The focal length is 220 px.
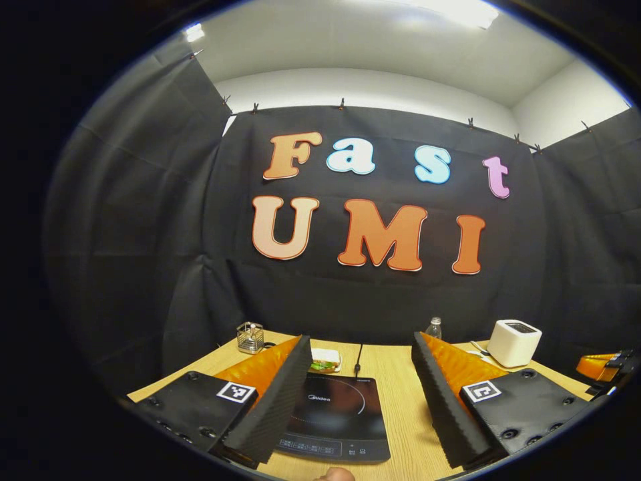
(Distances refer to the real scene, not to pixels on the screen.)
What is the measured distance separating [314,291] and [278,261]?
0.228 metres

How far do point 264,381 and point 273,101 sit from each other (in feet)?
5.558

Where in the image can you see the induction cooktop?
[332,414]

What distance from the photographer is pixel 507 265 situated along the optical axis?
75.0cm

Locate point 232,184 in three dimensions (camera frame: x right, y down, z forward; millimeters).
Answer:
(-473, -325, 1020)

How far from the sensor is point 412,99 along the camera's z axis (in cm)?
105.2

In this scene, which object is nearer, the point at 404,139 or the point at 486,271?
the point at 486,271

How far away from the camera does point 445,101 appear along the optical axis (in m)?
1.008

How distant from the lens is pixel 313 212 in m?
0.960

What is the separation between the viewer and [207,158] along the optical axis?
95.6 centimetres

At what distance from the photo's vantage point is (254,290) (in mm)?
1001

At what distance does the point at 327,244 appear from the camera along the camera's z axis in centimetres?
94.2

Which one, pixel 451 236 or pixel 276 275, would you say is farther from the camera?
pixel 276 275

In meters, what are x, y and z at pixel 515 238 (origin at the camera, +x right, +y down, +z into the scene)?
(0.980, -0.019, 0.749)

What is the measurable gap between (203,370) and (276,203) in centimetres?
84.0

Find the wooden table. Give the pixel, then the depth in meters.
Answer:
(399,374), 0.549 meters

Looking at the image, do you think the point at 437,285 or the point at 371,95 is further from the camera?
the point at 371,95

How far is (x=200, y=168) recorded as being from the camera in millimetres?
920
